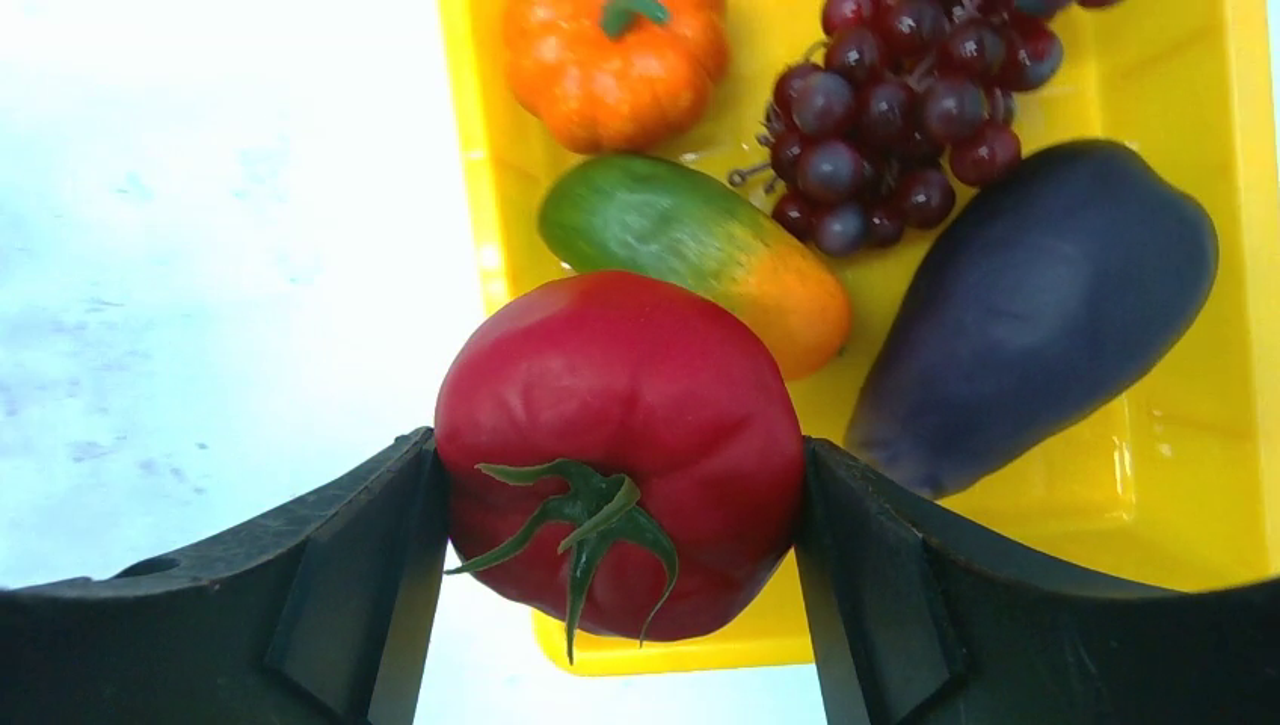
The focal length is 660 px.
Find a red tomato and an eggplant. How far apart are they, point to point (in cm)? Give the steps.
Red tomato: at (618, 438), depth ≈ 11.6 cm
Eggplant: at (1043, 302), depth ≈ 19.3 cm
Gap across the image ≈ 12.8 cm
Depth gap = 19.3 - 11.6 = 7.7 cm
Straight-line distance = √(gap across the image² + depth gap²) = √(12.8² + 7.7²) = 14.9 cm
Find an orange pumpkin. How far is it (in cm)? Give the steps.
Location: (612, 61)
Edge pixels: (506, 77), (720, 77)
Apparent size = 720 - 506 = 214 px
Actual size ≈ 7.6 cm
Depth = focal length × actual size / apparent size = 660 × 7.6 / 214 = 23.4 cm
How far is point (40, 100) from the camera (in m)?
0.32
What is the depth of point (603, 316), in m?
0.12
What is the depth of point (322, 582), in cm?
8.0
